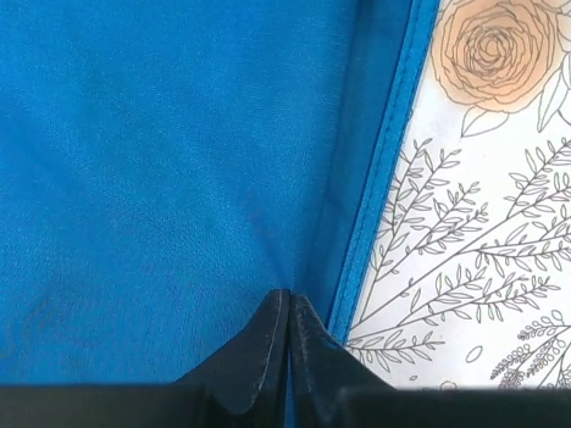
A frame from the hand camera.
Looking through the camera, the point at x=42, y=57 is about 16 centimetres away.
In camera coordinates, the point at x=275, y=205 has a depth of 16 centimetres.
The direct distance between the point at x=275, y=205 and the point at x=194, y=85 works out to 5 centimetres.
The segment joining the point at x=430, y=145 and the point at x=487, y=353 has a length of 8 centimetres.
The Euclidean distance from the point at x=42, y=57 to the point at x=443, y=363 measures 17 centimetres.
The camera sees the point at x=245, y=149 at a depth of 16 centimetres.
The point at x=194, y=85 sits 15 centimetres from the camera.
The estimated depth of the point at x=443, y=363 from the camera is 17 centimetres.
